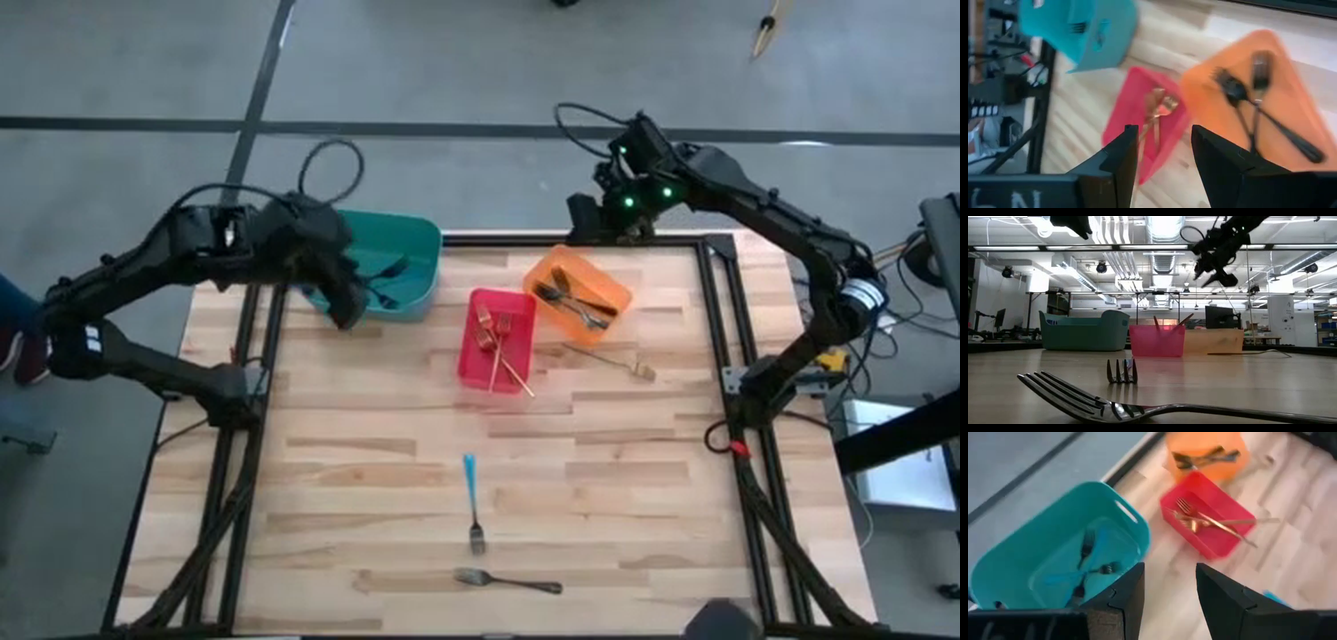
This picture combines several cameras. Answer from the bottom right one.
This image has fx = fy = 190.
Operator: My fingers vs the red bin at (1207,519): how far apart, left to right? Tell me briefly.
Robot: For the red bin at (1207,519): 10.9cm right.
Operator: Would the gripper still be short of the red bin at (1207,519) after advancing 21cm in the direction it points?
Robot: yes
